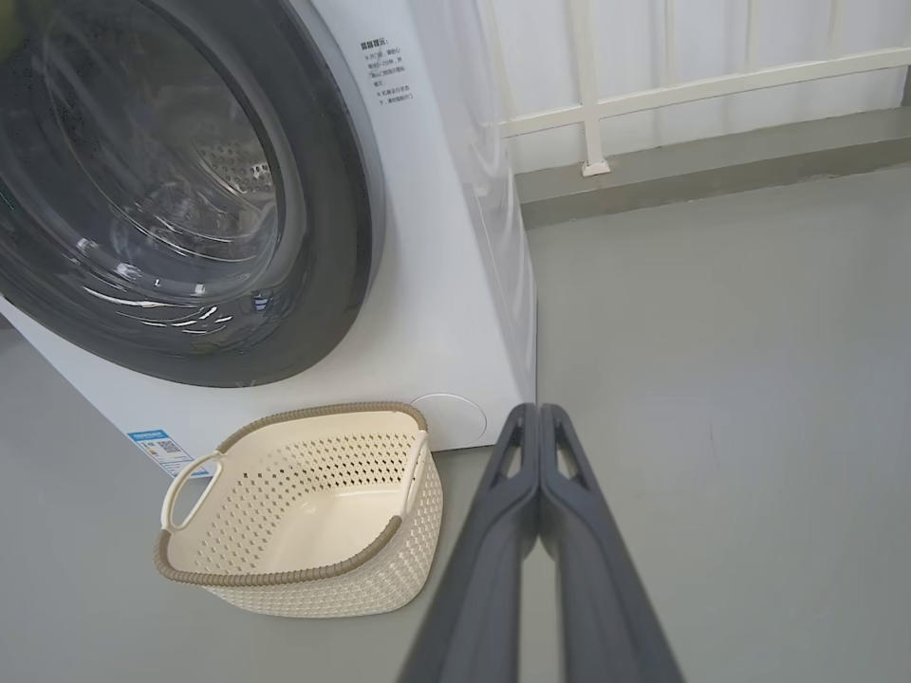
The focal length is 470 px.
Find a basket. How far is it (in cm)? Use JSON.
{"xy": [306, 534], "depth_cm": 59.3}
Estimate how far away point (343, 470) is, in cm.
61.3
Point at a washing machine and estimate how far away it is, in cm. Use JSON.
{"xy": [171, 153], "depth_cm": 43.3}
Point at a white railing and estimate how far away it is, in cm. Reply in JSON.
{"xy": [842, 63], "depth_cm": 103.8}
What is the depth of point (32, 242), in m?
0.445
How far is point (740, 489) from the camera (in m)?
0.507
